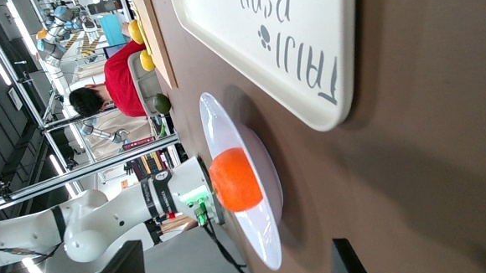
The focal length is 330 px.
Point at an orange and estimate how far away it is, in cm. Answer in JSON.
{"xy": [235, 185], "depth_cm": 35.2}
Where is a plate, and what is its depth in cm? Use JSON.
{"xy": [224, 135], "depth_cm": 42.1}
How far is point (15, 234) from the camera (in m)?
0.80
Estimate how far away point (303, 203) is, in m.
0.31
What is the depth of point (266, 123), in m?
0.33
